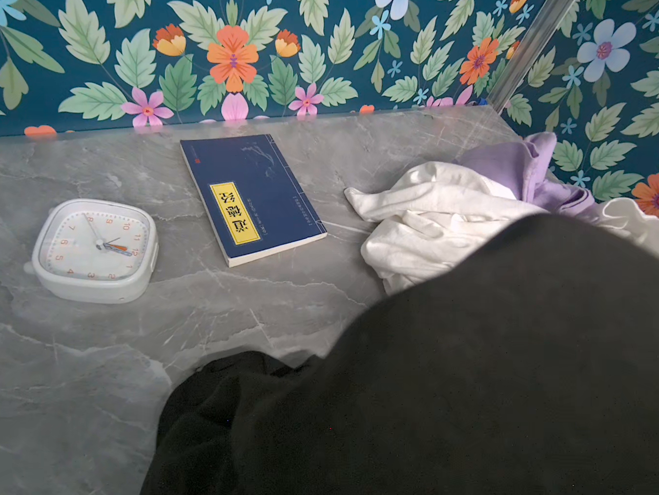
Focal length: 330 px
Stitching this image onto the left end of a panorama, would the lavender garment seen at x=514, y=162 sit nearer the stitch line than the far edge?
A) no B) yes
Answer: B)
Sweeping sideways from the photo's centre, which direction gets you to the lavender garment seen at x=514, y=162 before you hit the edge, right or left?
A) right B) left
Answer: A)
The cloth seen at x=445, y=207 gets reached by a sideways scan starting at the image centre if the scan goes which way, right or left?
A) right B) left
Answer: A)
